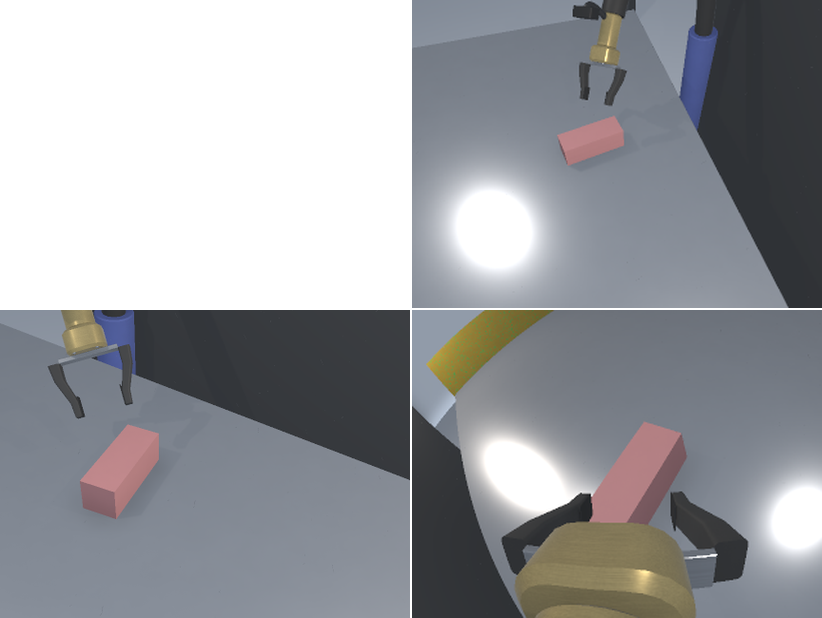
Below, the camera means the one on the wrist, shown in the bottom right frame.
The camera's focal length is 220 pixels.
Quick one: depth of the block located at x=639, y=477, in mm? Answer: I'd estimate 240 mm.
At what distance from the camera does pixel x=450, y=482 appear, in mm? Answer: 847 mm from the camera.
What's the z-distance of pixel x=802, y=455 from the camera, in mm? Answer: Its depth is about 218 mm.
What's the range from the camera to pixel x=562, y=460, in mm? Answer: That's 379 mm.
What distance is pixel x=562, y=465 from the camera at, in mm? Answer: The camera is 373 mm from pixel x=562, y=465.
